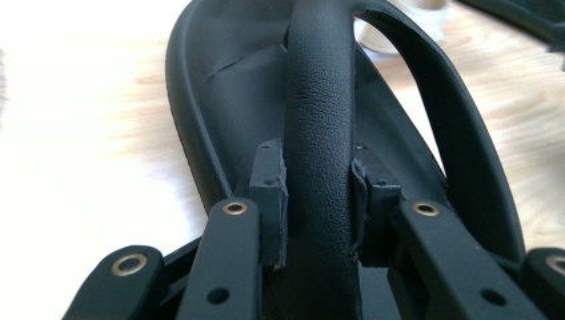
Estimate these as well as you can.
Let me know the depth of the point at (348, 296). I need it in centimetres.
8.2 centimetres
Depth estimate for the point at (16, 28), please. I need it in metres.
0.221 metres
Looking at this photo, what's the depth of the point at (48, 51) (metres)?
0.219 metres
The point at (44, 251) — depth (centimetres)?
16.4 centimetres
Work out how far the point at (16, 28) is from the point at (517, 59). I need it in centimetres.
53.0 centimetres
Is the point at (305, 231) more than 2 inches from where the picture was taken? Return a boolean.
true
